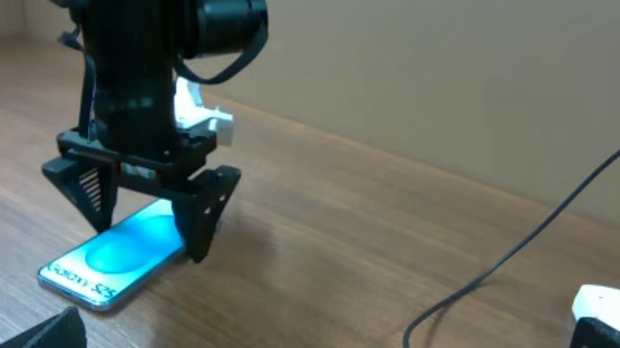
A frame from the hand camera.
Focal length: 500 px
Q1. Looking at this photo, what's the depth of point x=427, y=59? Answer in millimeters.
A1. 597

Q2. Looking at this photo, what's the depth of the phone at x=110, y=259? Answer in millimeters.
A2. 391

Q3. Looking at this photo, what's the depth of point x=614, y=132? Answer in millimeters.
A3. 518

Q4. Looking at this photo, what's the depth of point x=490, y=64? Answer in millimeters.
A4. 559

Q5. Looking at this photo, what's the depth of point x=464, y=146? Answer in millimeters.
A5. 610

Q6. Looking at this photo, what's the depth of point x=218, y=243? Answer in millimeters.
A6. 440

